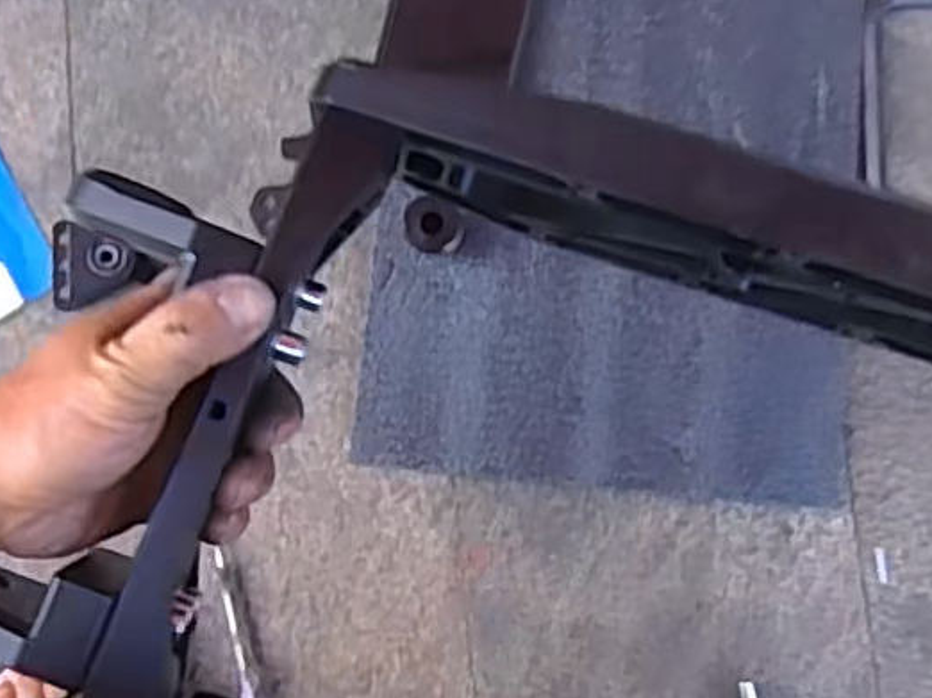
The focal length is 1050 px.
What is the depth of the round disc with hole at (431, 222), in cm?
55.0
